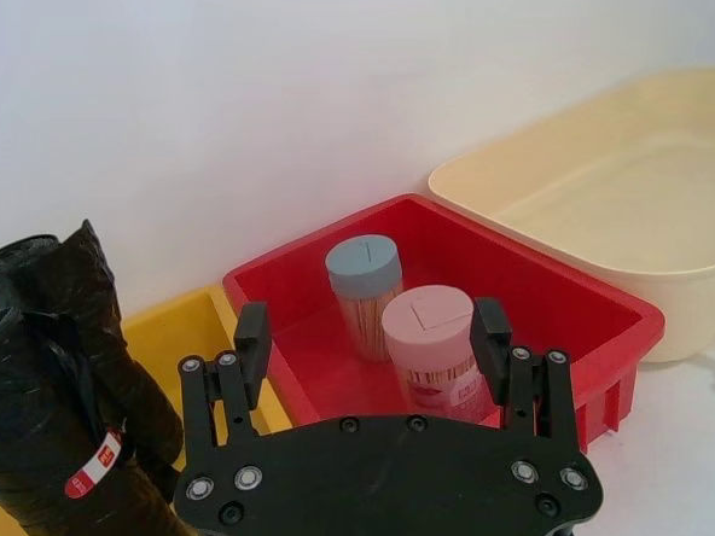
Operator: Distance of the surface at [544, 331] from the lens (centimetres)? Tell me briefly.
Robot: 29.1 cm, roughly.
Operator: Distance of the pinkish label at [454, 395] from the lens (centimetres)? Tell me briefly.
Robot: 23.7 cm, roughly.
Operator: Distance of the black rolled-up plastic garbage bag at [39, 390] from the lens (centimetres)? Tell me briefly.
Robot: 16.8 cm, roughly.
Operator: Distance of the red plastic bin at [540, 290] from the lens (centimetres)? Tell me briefly.
Robot: 28.4 cm, roughly.
Operator: Distance of the surface at [64, 105] from the lens (centimetres)? Tell me briefly.
Robot: 29.7 cm, roughly.
